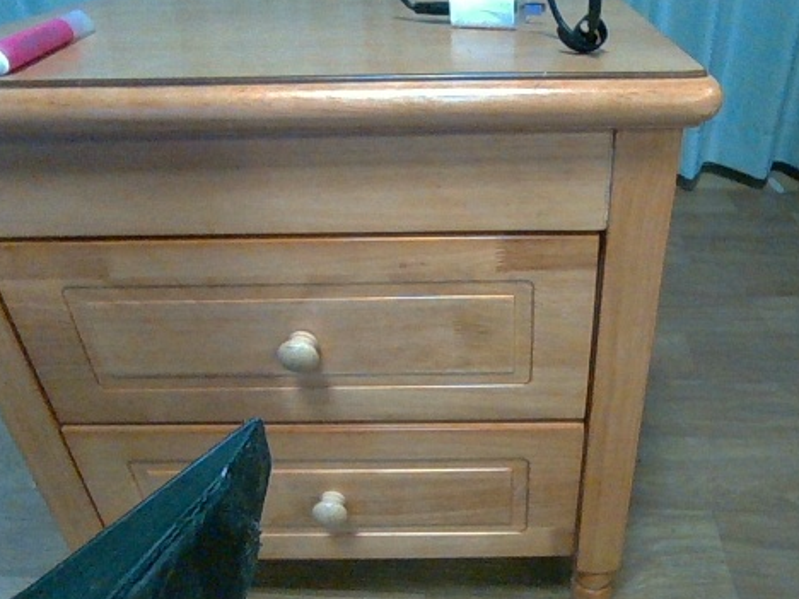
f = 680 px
hand lateral shift for the round knob at x=299, y=354 ... left by 4.8 inches
the pink marker left/right of gripper ... left
the drawer at x=420, y=328 L-R distance from jaws ... left by 1.9 inches
the drawer at x=420, y=328 forward distance from tips along the gripper's axis ... 11.3 inches
